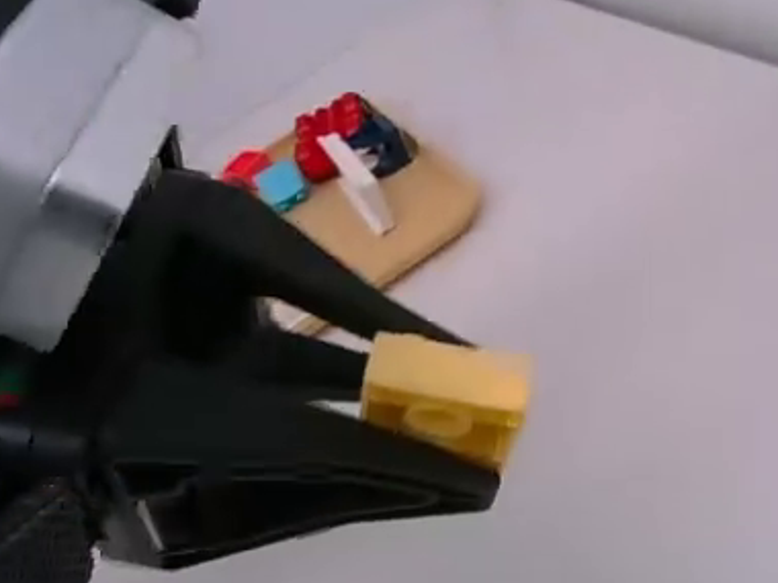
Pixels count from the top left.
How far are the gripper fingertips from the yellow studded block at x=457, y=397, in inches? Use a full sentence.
The distance separating the yellow studded block at x=457, y=397 from the fingertips is 2.4 in.
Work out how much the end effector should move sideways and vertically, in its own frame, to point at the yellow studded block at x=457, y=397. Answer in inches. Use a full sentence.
To line the gripper up with the yellow studded block at x=457, y=397 in its own frame, it should move 0.1 in to the left and 0.9 in down.
